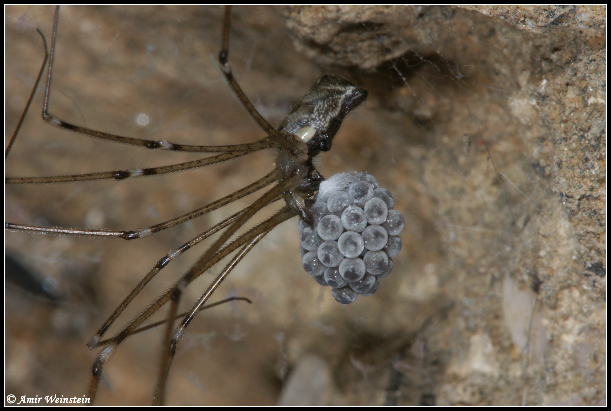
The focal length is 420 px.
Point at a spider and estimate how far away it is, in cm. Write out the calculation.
Location: (285, 170)
Endpoints: (89, 344), (352, 84)
Size in pixels = √((352 − 89)² + (344 − 84)²) = 370 px
True size ≈ 1.4 cm
Distance = focal length × true size / size in pixels = 420 × 1.4 / 370 = 1.6 cm
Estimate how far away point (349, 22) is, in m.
0.016
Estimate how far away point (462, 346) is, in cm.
1.9
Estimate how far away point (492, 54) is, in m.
0.015
